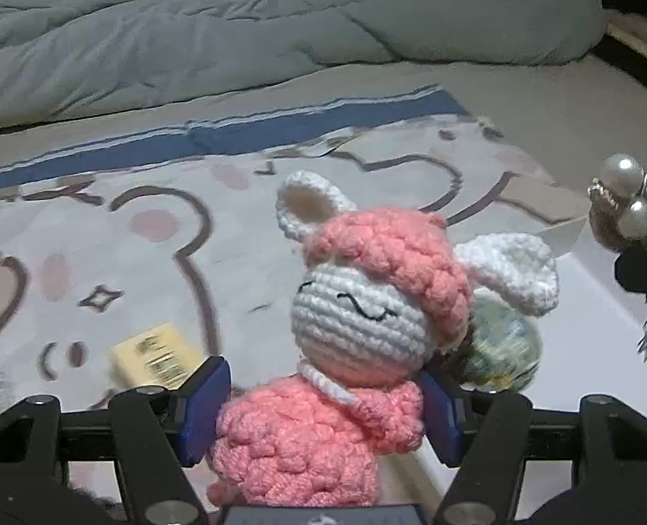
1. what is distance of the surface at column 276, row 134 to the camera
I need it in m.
around 0.608 m
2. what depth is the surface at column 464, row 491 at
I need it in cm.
around 6.8 cm
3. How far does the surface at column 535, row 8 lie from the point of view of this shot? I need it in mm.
around 947 mm
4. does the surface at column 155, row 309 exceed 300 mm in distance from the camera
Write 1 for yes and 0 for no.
1
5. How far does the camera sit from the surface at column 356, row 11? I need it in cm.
around 76.3 cm
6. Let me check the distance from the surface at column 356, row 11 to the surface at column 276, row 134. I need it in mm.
around 321 mm
